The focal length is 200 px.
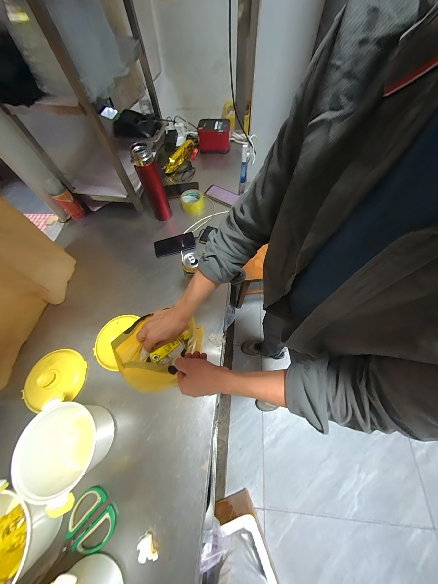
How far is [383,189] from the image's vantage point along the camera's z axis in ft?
0.60

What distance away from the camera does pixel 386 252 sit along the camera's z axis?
0.17m

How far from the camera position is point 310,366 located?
0.31 meters

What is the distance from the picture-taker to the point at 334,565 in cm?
93.1

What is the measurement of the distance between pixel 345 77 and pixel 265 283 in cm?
30.2

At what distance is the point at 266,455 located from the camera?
108.2 cm

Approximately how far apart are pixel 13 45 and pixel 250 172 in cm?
104.7

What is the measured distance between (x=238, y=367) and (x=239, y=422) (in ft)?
0.98

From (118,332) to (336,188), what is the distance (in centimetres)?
63.5

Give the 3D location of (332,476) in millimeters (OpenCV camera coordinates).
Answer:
(590, 963, 1019)

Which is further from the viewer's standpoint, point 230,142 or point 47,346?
point 230,142

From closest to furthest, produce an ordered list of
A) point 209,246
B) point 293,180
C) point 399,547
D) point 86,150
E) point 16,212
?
point 293,180 → point 209,246 → point 16,212 → point 86,150 → point 399,547

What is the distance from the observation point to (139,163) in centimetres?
64.1

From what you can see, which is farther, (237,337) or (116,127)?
(237,337)

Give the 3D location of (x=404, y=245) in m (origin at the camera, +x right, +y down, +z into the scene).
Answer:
(0.155, -0.039, 0.163)

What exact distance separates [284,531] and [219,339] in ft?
3.69

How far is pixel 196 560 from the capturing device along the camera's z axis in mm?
424

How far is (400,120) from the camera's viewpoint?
155 mm

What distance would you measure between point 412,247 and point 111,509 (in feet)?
2.46

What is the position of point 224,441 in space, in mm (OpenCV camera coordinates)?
(33, 854, 1114)

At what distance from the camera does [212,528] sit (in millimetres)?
590

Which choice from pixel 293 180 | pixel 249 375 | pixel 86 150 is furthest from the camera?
pixel 86 150

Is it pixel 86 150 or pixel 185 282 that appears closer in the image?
pixel 185 282
